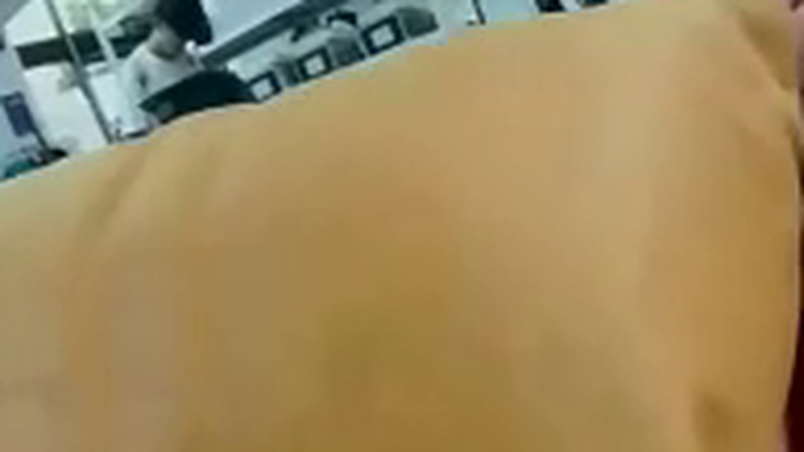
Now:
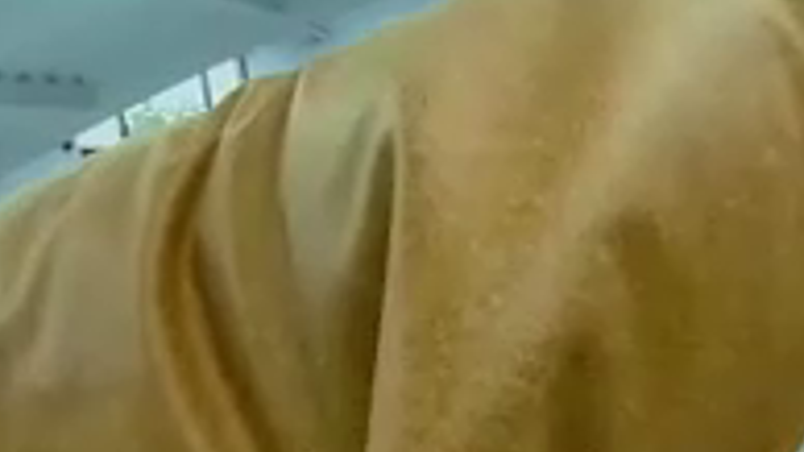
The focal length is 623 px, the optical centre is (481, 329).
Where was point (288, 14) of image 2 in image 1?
out of view
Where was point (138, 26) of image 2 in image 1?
out of view
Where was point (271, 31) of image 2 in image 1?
out of view
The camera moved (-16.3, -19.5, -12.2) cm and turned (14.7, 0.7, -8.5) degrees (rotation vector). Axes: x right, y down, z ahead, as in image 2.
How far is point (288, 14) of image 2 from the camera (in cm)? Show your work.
Match in image 1: out of view, so can't triangulate
Depth: about 344.1 cm
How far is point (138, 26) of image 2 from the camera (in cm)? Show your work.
Match in image 1: out of view, so can't triangulate
Depth: about 338.7 cm
